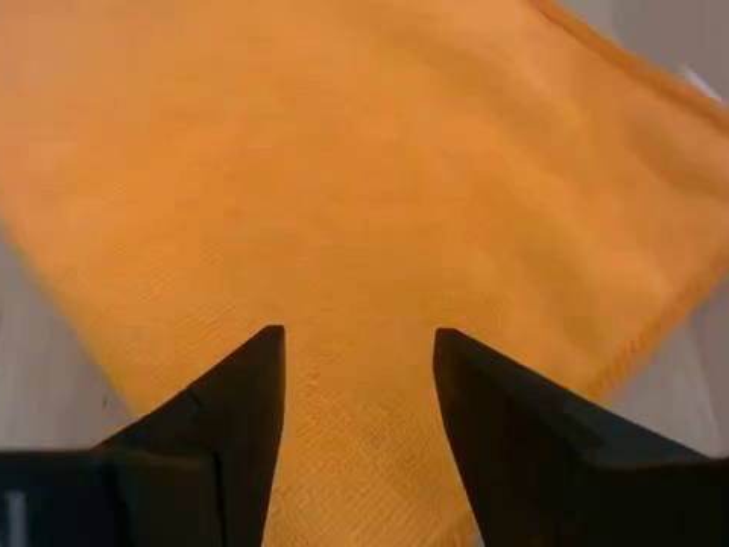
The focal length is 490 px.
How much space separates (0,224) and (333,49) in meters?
0.129

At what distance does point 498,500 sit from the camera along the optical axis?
79mm

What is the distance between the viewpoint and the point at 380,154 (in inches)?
6.53

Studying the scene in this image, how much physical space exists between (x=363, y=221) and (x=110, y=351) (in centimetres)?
8.8

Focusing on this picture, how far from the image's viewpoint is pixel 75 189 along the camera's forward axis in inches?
6.21

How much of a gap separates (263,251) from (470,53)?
10.1cm

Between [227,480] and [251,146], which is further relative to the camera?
[251,146]

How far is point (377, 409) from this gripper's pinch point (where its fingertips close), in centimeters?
3.7

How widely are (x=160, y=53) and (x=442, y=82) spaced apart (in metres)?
0.103

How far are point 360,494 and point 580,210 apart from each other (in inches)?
4.32

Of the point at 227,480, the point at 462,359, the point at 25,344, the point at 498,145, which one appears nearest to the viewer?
the point at 227,480

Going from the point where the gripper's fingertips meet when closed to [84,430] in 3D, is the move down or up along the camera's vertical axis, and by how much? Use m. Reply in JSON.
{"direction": "down", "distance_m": 0.027}

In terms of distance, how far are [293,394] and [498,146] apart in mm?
104

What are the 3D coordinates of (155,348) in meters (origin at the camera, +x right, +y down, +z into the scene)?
(-0.063, 0.023, 0.143)

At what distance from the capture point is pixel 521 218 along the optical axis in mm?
160

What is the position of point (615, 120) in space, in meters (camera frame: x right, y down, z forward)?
(0.084, -0.051, 0.173)

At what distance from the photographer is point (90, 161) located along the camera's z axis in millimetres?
161

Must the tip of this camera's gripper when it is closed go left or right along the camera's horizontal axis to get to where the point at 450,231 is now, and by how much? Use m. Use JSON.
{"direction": "right", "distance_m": 0.026}

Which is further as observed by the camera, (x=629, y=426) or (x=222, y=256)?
(x=222, y=256)

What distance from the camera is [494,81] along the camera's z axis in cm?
17.5

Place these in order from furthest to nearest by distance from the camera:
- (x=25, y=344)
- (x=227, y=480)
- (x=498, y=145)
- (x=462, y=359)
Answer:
(x=498, y=145)
(x=25, y=344)
(x=462, y=359)
(x=227, y=480)

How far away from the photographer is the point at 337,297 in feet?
0.495

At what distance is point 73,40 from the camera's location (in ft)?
0.573

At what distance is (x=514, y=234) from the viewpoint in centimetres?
15.9

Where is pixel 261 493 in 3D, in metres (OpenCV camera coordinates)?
(-0.018, 0.039, 0.086)

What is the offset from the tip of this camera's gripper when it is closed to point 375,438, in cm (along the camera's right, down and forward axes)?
(0.2, 2.7, 2.9)

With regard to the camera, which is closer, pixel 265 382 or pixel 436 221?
pixel 265 382
